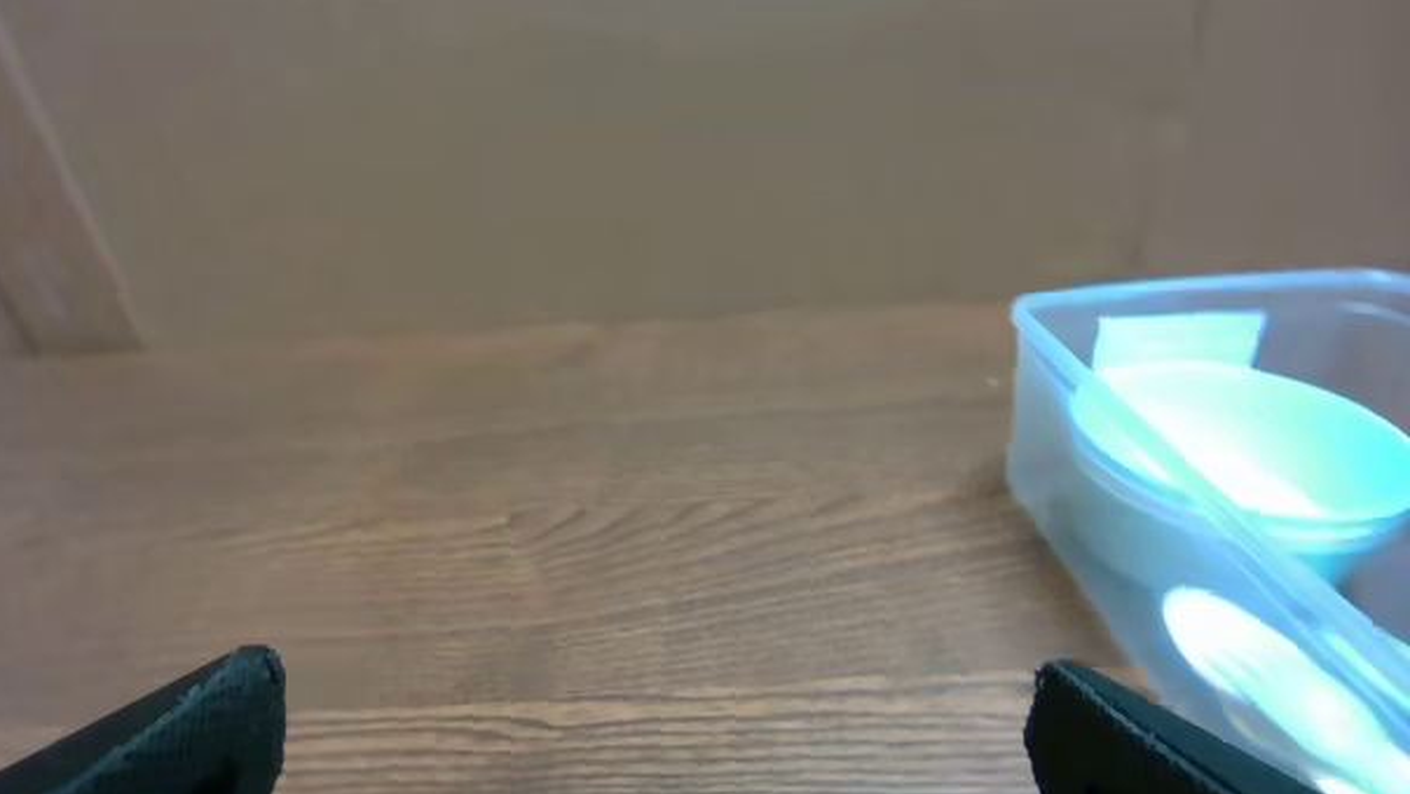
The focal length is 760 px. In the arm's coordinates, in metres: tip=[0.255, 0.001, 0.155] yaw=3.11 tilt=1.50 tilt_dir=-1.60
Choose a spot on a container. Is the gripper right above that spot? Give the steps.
Container: at (1240, 354)
Going straight down, the gripper lands: below the picture
Gap right in the picture ≈ 0.278 m
Gap up in the picture ≈ 0.271 m
Picture right, in the arm's axes = (cos(yaw), sin(yaw)) = (cos(3.11), sin(3.11)) = (-1.000, 0.032)
Picture up, in the arm's axes = (-sin(yaw), cos(yaw)) = (-0.032, -1.000)
Move = gap right * picture right + gap up * picture up = 0.278 * (-1.000, 0.032) + 0.271 * (-0.032, -1.000) = (-0.287, -0.262) m
Goal = tip + move = (0.255, 0.001) + (-0.287, -0.262) = (-0.032, -0.261) m
Length of the move = sqrt((-0.287)^2 + (-0.262)^2) = 0.389 m
Lined up (within 0.02 m)? 0.389 >= 0.02, so no
